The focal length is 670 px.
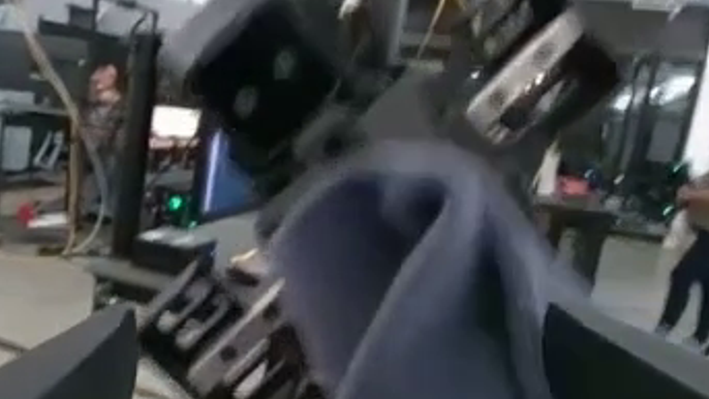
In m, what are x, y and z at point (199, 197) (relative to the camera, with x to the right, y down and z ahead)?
(-0.237, -0.003, 0.996)

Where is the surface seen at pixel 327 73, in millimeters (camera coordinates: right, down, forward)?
(-10, -43, 231)

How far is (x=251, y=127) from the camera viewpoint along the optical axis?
225 mm

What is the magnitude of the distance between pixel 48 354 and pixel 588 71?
195 millimetres

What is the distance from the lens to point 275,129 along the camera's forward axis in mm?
229

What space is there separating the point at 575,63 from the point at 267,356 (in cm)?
13.8

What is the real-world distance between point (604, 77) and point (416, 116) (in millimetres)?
69

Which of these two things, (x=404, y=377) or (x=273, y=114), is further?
(x=273, y=114)

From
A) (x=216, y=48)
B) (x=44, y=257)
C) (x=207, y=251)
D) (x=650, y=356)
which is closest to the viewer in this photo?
(x=650, y=356)

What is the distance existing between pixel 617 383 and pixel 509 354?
2.5cm

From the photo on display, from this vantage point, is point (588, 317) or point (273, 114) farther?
point (273, 114)

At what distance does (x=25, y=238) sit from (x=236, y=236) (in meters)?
4.100

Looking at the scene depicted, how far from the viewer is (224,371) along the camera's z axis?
0.701ft

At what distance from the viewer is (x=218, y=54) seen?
0.212 m

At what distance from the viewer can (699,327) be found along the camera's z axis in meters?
4.548

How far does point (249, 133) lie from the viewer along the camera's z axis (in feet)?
0.739

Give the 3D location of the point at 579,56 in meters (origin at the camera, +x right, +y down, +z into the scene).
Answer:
(0.071, -0.046, 0.224)

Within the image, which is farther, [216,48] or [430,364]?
[216,48]

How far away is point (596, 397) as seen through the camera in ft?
0.312

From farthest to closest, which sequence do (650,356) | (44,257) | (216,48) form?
(44,257) → (216,48) → (650,356)

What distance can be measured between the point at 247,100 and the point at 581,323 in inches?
5.82

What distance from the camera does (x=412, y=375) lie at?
0.111 meters

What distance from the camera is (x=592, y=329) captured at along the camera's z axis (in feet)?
0.319
